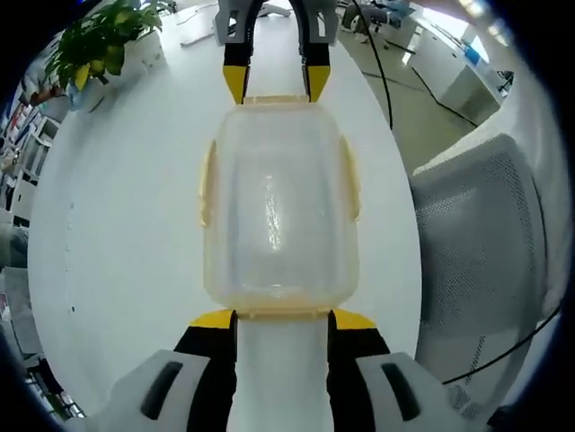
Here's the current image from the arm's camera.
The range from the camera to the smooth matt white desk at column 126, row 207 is 201 mm.
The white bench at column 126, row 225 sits 196 mm from the camera.
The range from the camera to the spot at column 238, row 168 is 213 mm.
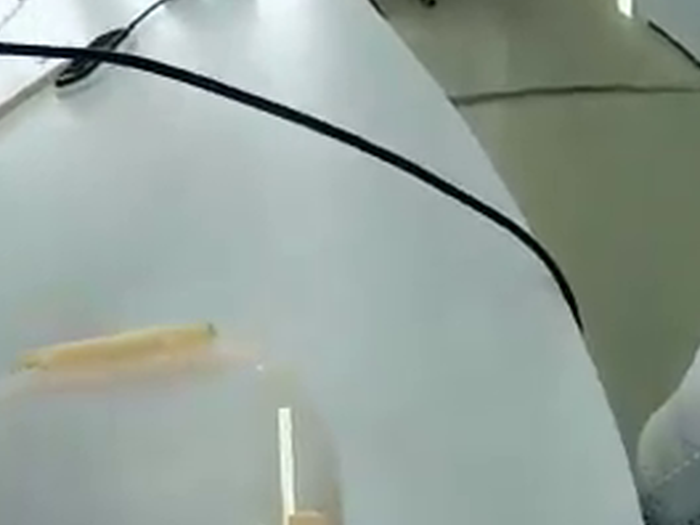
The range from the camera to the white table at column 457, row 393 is 217 mm.
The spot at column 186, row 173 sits 348 mm from the camera.
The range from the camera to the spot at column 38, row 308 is 282 mm.
